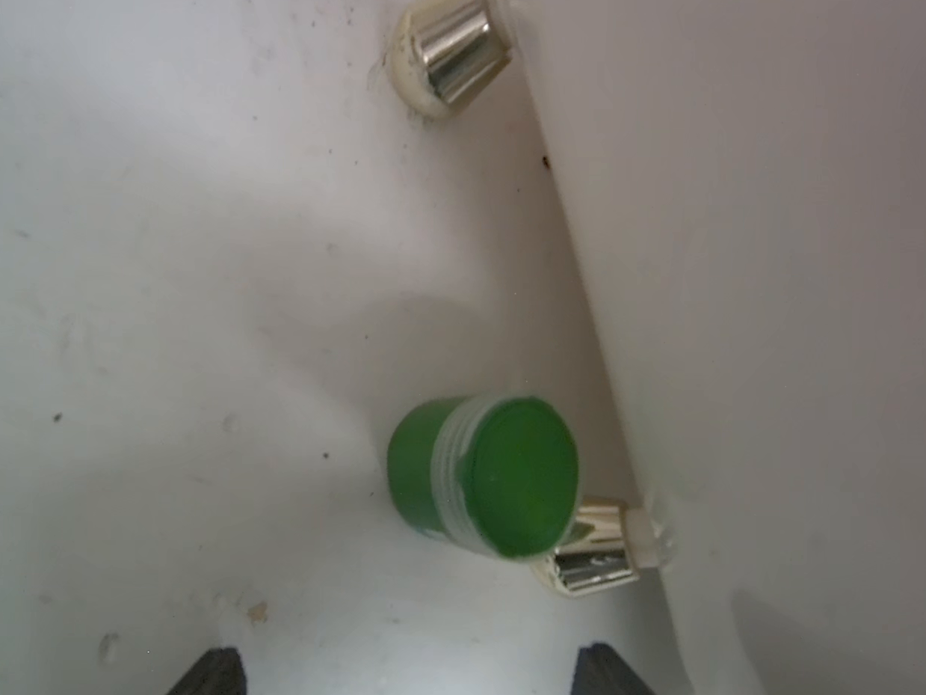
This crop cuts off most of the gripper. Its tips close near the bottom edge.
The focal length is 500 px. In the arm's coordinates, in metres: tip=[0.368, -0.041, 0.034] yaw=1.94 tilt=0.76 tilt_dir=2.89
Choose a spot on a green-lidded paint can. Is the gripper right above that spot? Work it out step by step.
Green-lidded paint can: at (483, 463)
Where the gripper would land: (361, 630)
Offset right in the image ≈ 0.010 m
Offset up in the image ≈ 0.036 m
Image right, in the arm's axes = (cos(yaw), sin(yaw)) = (cos(1.94), sin(1.94)) = (-0.361, 0.933)
Image up, in the arm's axes = (-sin(yaw), cos(yaw)) = (-0.933, -0.361)
Move = offset right × image right + offset up × image up = 0.010 × (-0.361, 0.933) + 0.036 × (-0.933, -0.361) = (-0.037, -0.004) m
Goal = tip + move = (0.368, -0.041) + (-0.037, -0.004) = (0.331, -0.045) m
Distance to move = √((-0.037)² + (-0.004)²) = 0.037 m
Lined up (within 0.02 m)? 0.037 ≥ 0.02, so no
